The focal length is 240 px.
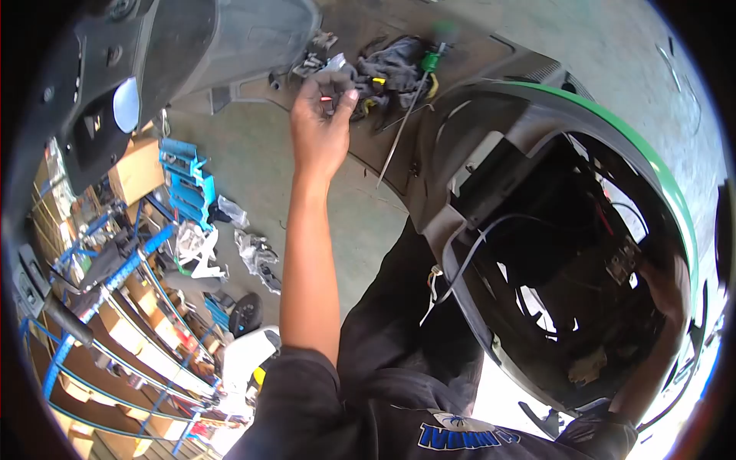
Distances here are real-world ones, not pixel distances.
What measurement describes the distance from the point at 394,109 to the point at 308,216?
0.992 feet

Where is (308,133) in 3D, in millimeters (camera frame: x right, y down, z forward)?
(-68, -111, 230)

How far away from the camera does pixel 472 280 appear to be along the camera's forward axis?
450mm

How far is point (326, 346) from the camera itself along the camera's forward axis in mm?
292

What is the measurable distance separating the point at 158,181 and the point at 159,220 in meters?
0.38

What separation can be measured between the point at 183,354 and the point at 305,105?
3.95m

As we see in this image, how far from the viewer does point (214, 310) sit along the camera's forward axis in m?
2.22

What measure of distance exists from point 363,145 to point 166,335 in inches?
112.23

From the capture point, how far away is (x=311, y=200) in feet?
0.84

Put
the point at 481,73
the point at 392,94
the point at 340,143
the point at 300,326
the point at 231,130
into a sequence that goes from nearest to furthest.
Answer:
1. the point at 340,143
2. the point at 300,326
3. the point at 481,73
4. the point at 392,94
5. the point at 231,130

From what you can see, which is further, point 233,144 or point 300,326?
point 233,144

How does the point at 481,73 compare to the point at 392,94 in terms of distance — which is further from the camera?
the point at 392,94

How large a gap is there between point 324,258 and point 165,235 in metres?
2.21

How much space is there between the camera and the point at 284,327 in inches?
11.01

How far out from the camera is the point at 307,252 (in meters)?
0.27

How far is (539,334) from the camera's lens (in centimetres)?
35.9

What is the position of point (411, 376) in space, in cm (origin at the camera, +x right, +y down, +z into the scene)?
(7.7, 26.6, 39.3)

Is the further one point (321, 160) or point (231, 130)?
point (231, 130)

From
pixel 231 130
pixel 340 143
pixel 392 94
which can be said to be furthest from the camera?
pixel 231 130

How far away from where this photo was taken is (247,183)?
4.105ft

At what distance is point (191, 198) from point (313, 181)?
1.62 m

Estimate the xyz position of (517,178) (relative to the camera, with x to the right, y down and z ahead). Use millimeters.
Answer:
(186, -75, 253)

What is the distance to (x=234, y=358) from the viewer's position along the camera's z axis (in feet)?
4.16
